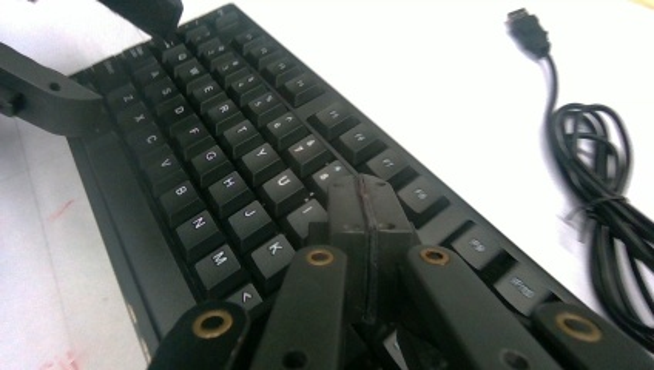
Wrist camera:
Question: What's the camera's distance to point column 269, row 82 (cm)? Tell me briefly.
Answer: 18.4 cm or so.

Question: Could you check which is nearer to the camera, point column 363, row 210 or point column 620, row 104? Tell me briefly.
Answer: Going with point column 363, row 210.

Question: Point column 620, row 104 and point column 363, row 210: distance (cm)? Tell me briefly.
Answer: Straight line: 19.3 cm.

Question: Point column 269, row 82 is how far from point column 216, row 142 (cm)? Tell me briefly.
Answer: Best guess: 4.6 cm.

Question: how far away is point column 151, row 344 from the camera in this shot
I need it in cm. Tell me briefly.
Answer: 10.8 cm, roughly.

